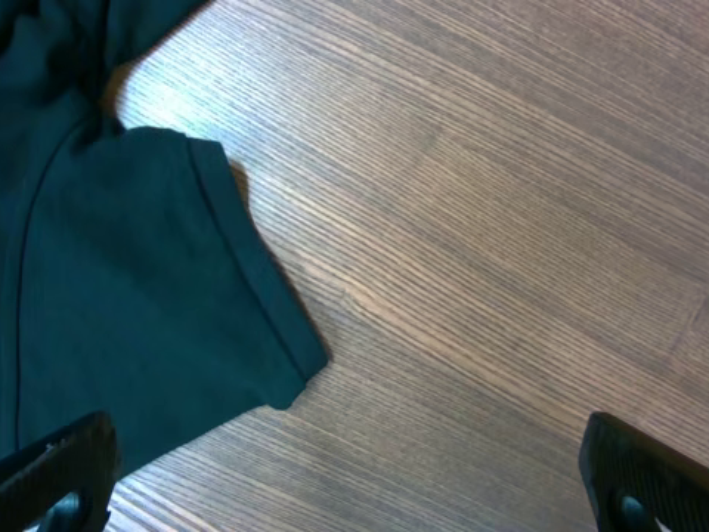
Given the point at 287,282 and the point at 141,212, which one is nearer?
the point at 141,212

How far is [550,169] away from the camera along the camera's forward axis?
0.244m

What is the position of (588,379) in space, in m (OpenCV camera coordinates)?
(0.120, 0.058, 0.244)

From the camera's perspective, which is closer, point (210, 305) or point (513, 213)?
point (210, 305)

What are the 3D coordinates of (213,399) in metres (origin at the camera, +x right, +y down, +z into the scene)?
(-0.066, 0.062, 0.223)

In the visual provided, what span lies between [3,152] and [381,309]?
0.178 m

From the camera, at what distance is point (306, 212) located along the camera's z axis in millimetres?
233

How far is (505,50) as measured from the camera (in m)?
0.244

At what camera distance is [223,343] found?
0.216 m

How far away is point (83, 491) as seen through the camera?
83 mm

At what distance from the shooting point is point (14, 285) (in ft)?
0.689

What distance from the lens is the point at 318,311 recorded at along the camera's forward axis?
0.765 feet

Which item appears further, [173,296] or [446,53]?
[446,53]

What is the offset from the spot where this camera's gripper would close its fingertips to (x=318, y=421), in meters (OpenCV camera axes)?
(-0.016, 0.042, 0.137)

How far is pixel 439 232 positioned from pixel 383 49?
3.75 inches

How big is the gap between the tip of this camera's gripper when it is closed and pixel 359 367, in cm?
14.0

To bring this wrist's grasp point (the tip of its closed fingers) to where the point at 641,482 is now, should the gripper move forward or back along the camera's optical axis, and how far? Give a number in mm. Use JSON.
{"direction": "back", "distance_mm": 19}

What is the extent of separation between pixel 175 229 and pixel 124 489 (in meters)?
0.126

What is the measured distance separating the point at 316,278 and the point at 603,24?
0.653 ft

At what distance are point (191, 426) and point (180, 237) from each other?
89mm

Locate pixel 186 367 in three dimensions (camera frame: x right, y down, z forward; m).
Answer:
(-0.077, 0.046, 0.219)

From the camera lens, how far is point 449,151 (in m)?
0.240

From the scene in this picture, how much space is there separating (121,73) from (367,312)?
0.164m

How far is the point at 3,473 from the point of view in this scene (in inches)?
2.66

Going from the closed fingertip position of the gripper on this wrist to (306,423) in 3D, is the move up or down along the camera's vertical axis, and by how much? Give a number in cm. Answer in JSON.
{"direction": "down", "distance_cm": 4.2}
